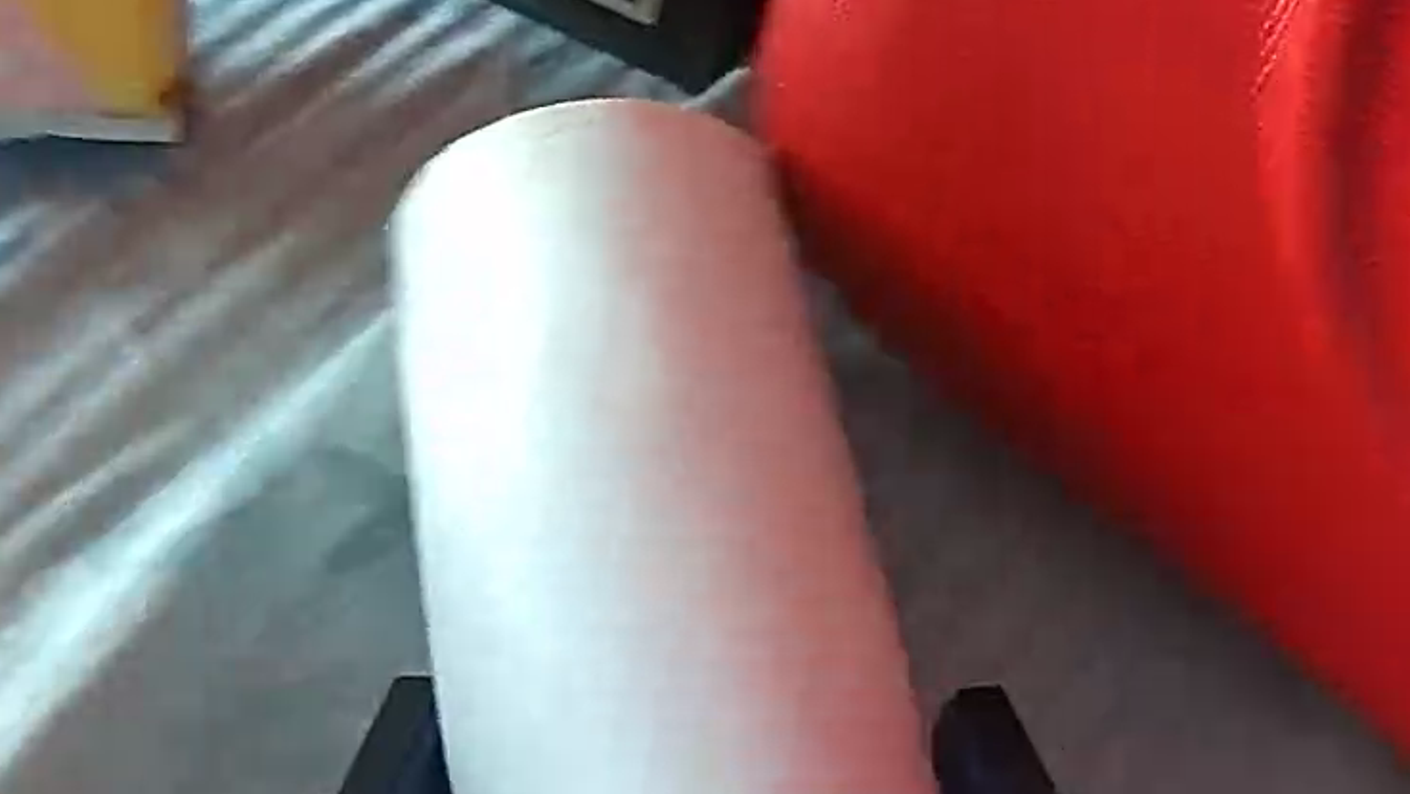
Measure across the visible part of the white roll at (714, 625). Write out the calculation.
Physical size ~ 4.3 cm
Endpoints: (435, 676), (888, 594)
Apparent size = sqrt((888 - 435)**2 + (676 - 594)**2) = 460 px
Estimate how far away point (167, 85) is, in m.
0.143
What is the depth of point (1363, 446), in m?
0.089
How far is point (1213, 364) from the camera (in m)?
0.094
